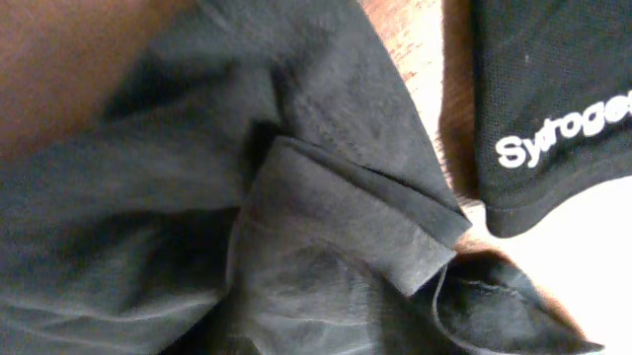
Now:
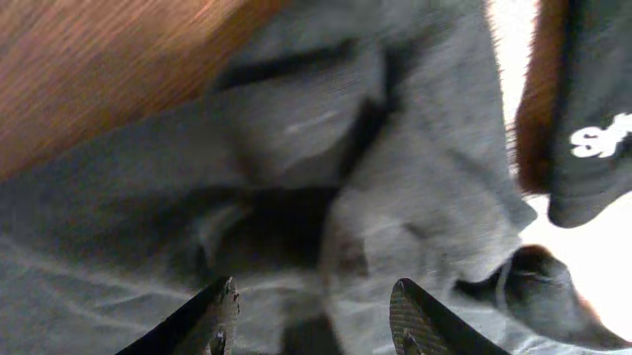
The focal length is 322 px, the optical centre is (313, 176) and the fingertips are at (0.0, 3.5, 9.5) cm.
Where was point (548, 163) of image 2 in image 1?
[476, 173]
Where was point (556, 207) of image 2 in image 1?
[491, 217]
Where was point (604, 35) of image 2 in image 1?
[512, 41]
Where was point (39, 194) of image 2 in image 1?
out of view
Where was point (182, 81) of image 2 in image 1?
[80, 107]
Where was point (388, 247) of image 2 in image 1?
[308, 265]
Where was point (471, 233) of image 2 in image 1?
[380, 250]
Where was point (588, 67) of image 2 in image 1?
[500, 75]
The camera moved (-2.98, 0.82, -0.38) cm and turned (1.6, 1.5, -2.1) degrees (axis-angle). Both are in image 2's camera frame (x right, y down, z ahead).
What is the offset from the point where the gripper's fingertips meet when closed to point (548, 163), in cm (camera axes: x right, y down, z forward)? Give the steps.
Same point in image 1: (476, 173)
Lens distortion: small
Without the rotation = (476, 173) rotated by (-1.6, -1.5, 2.1) degrees = (465, 188)
Shift in x = 465 − 548 = -83 px
Pixels from centre = 465 − 313 = 152 px
Depth = (focal length × move right − pixels from centre × move ahead) ÷ shift = (322 × (-2.98) − 152 × (-0.38)) ÷ (-83) = (-959.56 − (-57.76)) ÷ (-83) = -901.8 ÷ (-83) = 10.9 cm
Right of the camera ≈ 8.1 cm
Down from the camera ≈ -0.5 cm
Offset = (right, down, depth) − fingertips = (8.1, -0.5, 10.9) − (0.0, 3.5, 9.5) = (8.1, -4.0, 1.4) cm
Would closing now pinch that exact spot? no
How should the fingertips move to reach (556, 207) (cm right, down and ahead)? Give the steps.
Same point in image 1: (491, 217)
Lens distortion: small
Without the rotation = (491, 217) rotated by (-1.6, -1.5, 2.1) degrees = (479, 232)
Shift in x = 479 − 556 = -77 px
Pixels from centre = 479 − 313 = 166 px
Depth = (focal length × move right − pixels from centre × move ahead) ÷ shift = (322 × (-2.98) − 166 × (-0.38)) ÷ (-77) = (-959.56 − (-63.08)) ÷ (-77) = -896.48 ÷ (-77) = 11.6 cm
Right of the camera = (x − centre x) × depth ÷ focal length = (556 − 313) × 11.6 ÷ 322 = 8.8 cm
Down from the camera = (y − centre y) × depth ÷ focal length = (207 − 176) × 11.6 ÷ 322 = 1.1 cm
Offset = (right, down, depth) − fingertips = (8.8, 1.1, 11.6) − (0.0, 3.5, 9.5) = (8.8, -2.4, 2.1) cm
Would closing now pinch that exact spot? no
